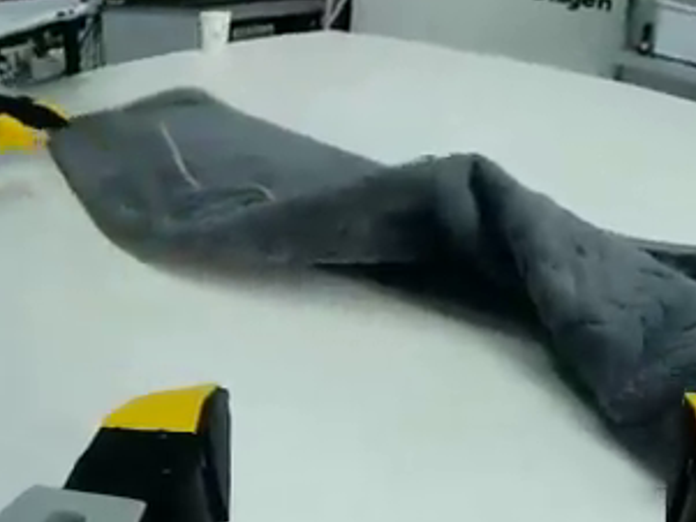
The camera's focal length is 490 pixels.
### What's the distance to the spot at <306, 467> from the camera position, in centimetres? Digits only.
18.7

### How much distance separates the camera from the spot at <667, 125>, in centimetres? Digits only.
62.9

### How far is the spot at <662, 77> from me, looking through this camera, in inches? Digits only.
79.1

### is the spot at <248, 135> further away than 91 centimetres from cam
no

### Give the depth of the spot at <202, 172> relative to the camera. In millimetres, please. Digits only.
402

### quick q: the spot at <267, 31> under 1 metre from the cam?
no

